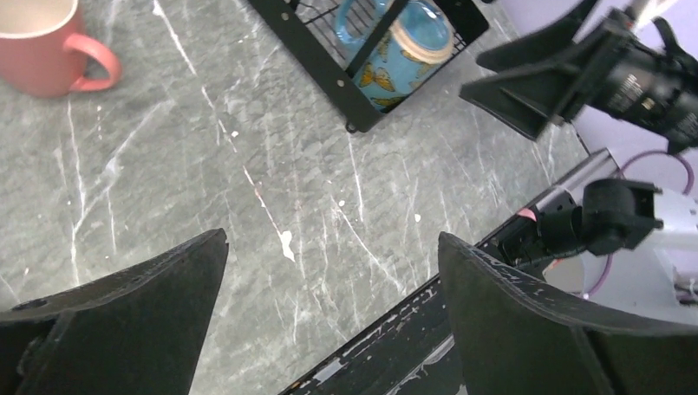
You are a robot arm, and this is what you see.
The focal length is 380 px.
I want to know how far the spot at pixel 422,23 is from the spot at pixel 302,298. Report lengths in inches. Around 12.1 in.
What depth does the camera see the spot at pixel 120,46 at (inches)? Approximately 14.9 in.
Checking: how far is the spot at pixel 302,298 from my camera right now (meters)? It's 0.389 m away.
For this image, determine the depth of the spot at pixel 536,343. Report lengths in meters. Somewhere near 0.073 m.
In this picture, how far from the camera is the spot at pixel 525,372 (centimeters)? It's 7.7 cm away.
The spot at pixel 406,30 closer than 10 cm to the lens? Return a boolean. False
